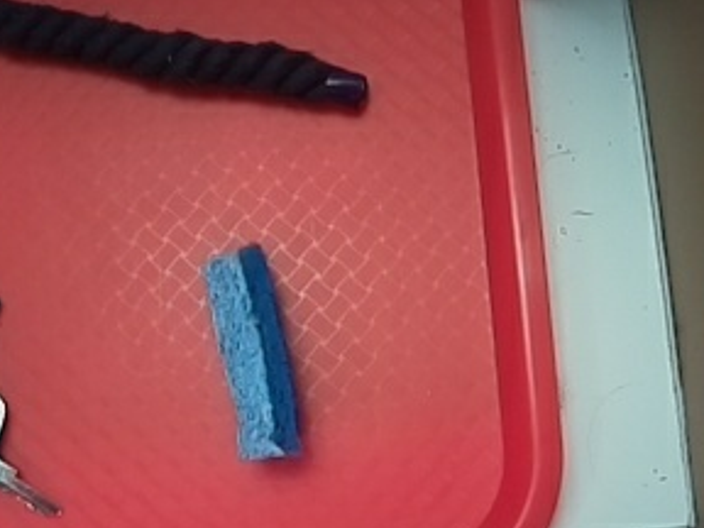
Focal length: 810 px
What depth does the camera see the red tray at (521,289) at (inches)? 11.1 in
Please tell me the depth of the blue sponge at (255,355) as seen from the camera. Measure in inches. 10.8 in
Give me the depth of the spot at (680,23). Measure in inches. 10.7 in
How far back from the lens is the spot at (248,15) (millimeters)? 316 mm
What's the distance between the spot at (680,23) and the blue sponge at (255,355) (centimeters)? 17.8 cm
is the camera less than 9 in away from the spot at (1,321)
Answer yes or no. No
